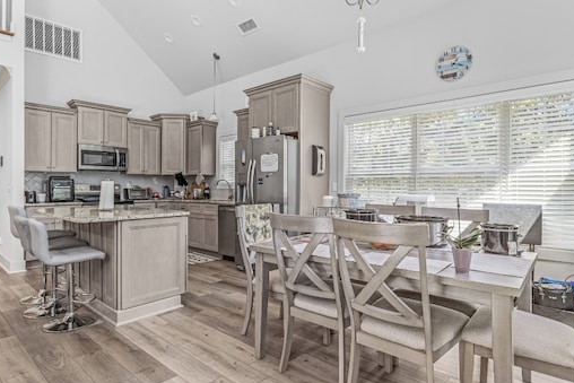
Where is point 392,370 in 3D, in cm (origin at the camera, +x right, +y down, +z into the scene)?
(69, 116, 212)

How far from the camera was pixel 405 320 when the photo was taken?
151 centimetres

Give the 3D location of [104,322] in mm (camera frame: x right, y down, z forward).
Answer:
(-1563, 1124, 2903)

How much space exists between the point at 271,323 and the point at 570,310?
2.48 metres

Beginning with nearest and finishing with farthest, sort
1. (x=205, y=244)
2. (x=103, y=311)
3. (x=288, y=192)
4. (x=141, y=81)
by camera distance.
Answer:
(x=103, y=311) < (x=288, y=192) < (x=205, y=244) < (x=141, y=81)

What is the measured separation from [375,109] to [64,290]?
420 centimetres

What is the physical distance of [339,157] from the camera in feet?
15.3

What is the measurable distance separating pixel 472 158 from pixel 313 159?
6.50 feet

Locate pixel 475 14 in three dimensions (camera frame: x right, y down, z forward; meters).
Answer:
(2.00, -1.88, 3.38)

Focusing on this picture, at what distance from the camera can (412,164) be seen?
3.95 metres

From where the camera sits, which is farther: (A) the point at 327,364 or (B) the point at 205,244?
(B) the point at 205,244

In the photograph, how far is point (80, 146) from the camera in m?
5.53

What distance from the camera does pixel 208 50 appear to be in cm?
585

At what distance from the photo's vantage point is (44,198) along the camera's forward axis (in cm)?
530

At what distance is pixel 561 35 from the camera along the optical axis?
292 cm

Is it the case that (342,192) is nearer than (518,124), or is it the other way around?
(518,124)

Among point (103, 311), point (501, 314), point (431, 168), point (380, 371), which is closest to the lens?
point (501, 314)

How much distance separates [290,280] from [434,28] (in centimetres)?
338

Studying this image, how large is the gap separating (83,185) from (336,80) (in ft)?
15.2

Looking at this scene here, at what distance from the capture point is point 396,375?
2072 millimetres

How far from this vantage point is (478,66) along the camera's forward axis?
3397mm

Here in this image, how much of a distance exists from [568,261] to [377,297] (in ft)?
7.37

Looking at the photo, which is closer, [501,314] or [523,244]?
[501,314]
